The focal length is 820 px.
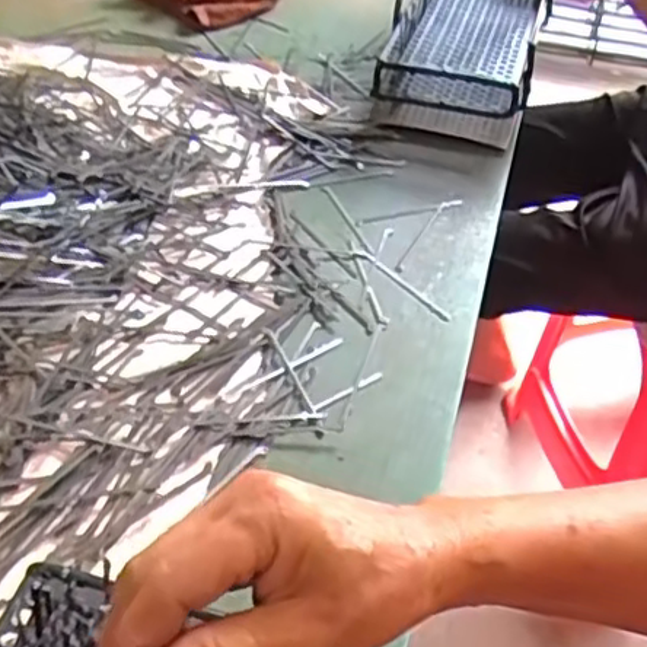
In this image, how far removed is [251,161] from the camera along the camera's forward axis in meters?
0.827

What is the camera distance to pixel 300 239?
29.33 inches

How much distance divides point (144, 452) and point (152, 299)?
15.9 centimetres

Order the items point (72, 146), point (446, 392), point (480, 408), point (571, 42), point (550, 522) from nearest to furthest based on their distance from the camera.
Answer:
1. point (550, 522)
2. point (446, 392)
3. point (72, 146)
4. point (480, 408)
5. point (571, 42)

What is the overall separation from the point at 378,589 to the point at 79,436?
0.348m

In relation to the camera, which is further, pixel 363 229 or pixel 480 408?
pixel 480 408

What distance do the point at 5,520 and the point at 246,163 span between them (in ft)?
1.382

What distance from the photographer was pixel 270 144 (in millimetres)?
850

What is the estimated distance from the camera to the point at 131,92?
3.029ft

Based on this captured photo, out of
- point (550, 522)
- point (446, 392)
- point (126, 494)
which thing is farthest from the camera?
point (446, 392)

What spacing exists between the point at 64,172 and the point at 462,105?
1.336 ft

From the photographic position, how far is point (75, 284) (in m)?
0.686

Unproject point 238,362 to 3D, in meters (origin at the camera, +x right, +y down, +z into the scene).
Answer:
(-0.065, 0.029, 0.635)

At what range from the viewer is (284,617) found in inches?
10.98

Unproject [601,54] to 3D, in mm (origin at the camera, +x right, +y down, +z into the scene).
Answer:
(881, -854, 2500)

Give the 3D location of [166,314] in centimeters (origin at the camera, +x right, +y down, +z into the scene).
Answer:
(-12.6, -0.8, 67.3)

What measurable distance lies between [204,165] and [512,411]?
0.810 metres

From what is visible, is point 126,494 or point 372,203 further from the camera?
point 372,203

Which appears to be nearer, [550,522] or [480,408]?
[550,522]

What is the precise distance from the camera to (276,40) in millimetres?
1054

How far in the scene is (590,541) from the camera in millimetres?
325

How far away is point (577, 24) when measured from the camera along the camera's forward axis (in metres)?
2.325

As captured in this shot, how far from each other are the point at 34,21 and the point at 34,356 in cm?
62.9
